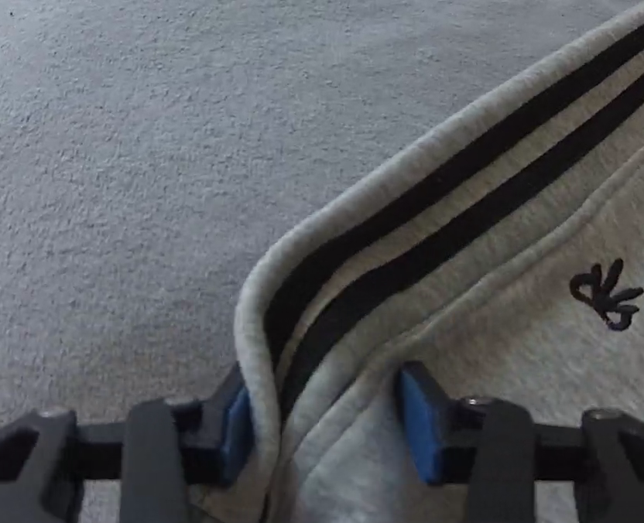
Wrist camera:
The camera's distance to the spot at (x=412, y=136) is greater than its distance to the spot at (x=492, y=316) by 45 millimetres.
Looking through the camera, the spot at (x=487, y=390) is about 157 millimetres away.
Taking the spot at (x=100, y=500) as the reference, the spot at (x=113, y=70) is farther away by 96 millimetres.
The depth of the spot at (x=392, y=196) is 176 millimetres.
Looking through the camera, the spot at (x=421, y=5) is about 258 millimetres away.
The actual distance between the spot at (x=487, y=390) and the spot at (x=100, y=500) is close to 112 millimetres.
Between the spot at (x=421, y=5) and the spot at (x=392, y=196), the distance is 135 millimetres.
